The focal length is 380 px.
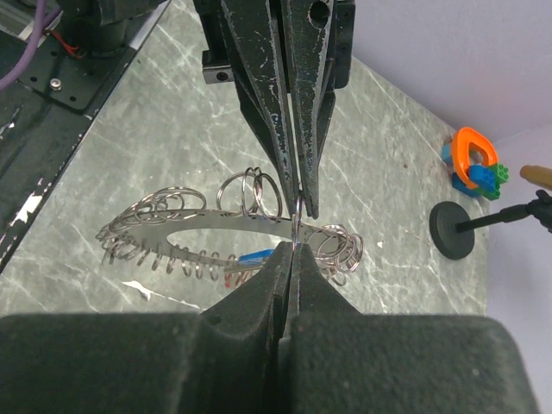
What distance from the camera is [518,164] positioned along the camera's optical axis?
749 mm

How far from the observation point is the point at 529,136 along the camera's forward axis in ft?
2.48

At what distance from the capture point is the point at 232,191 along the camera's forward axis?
502 millimetres

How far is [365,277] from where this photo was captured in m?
0.56

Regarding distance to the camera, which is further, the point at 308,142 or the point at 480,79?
the point at 480,79

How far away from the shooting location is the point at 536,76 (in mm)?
653

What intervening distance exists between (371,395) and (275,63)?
0.14 metres

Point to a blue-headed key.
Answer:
[255, 255]

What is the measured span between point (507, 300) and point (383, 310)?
0.889ft

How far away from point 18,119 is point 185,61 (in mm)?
213

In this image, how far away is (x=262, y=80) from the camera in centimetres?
15.0

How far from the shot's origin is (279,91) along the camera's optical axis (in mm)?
151

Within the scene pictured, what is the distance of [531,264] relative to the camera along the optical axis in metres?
0.64

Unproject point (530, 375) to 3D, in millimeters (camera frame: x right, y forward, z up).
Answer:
(406, 560, -269)

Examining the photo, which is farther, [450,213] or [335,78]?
[450,213]

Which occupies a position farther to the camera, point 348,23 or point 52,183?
point 52,183

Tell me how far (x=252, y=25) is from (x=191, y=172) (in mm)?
356

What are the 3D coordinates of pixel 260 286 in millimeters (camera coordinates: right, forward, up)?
(-4, 98, -21)
